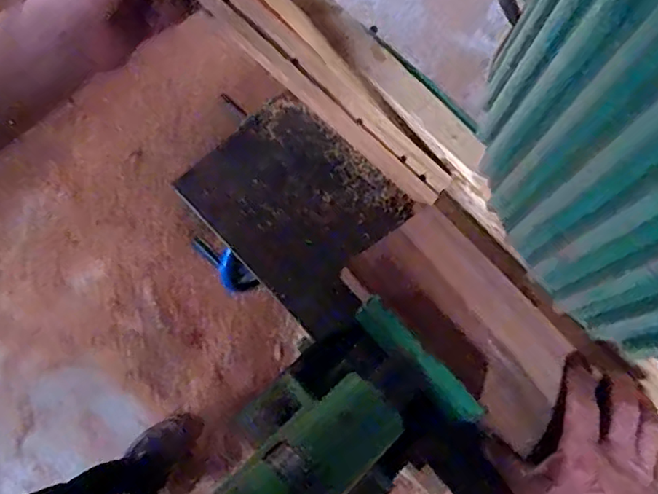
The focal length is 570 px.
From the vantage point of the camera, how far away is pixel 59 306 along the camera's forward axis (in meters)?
1.422

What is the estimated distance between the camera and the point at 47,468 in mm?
1258

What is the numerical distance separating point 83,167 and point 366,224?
1.116 m

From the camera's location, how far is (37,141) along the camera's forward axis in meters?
1.378

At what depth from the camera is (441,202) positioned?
0.495m

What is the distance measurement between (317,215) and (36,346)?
3.711ft

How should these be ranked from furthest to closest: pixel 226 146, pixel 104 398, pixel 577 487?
pixel 104 398, pixel 226 146, pixel 577 487

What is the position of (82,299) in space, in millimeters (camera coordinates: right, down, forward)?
(-614, 129, 1421)

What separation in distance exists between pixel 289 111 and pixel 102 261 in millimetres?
1035

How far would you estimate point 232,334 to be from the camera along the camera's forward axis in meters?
1.341

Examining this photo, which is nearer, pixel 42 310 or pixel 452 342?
pixel 452 342

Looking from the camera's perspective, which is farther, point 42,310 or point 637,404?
point 42,310

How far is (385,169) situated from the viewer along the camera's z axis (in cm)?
48.8

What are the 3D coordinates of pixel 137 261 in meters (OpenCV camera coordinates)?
(-0.477, 0.037, 1.421)

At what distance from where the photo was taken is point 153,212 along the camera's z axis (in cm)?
143.9

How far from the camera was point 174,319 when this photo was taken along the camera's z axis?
137.6cm

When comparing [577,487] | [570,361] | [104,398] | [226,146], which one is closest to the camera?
[577,487]

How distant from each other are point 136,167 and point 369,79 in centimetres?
107.1

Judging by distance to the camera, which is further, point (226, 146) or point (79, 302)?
point (79, 302)

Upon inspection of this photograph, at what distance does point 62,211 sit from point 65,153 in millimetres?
146

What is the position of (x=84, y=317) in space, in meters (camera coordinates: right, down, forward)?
(-0.604, 0.173, 1.408)

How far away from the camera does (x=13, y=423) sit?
1321mm

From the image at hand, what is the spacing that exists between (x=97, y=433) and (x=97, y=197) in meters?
0.571
